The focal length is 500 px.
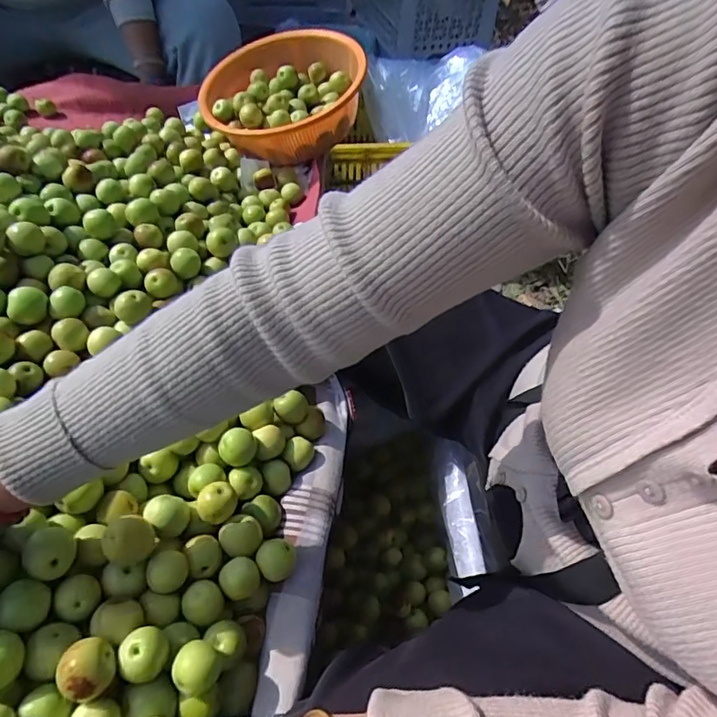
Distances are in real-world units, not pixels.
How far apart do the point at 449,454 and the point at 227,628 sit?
0.389m

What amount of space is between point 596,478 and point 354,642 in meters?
0.495

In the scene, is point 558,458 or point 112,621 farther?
point 112,621

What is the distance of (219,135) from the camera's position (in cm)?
81.9

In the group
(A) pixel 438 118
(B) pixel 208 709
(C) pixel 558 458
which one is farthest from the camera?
(A) pixel 438 118

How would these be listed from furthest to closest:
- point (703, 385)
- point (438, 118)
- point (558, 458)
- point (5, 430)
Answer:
point (438, 118) → point (5, 430) → point (558, 458) → point (703, 385)

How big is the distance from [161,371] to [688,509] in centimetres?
26.6

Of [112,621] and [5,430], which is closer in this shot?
[5,430]

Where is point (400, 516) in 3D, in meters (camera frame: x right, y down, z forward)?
(0.060, 0.226, 0.716)

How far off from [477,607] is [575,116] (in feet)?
1.241

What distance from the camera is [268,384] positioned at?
0.302 metres

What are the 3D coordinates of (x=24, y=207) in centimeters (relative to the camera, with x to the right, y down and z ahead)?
(-37.2, -16.8, 55.8)

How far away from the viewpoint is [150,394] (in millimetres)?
285

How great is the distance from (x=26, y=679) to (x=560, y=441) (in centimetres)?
37.3

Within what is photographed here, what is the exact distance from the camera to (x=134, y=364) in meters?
0.286

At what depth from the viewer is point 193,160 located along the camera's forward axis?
0.727 m

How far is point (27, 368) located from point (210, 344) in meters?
0.291

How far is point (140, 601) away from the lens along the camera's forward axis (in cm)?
37.8

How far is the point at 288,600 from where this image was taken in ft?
1.350

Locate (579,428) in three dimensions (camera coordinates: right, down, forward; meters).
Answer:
(0.107, 0.034, 0.242)

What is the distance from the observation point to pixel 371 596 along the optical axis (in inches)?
25.99

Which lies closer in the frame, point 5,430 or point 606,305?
point 606,305

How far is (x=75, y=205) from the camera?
624mm
